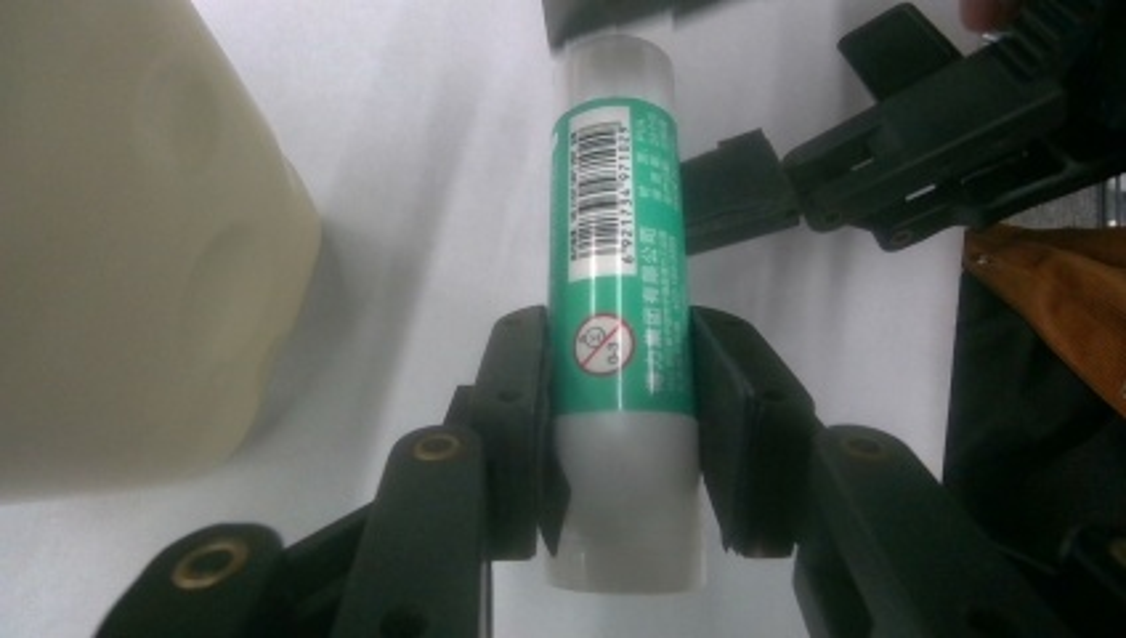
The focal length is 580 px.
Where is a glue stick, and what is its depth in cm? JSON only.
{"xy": [628, 551], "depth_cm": 7.1}
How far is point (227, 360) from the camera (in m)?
0.12
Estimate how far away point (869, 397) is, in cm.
17.1
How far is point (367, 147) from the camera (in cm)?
16.8
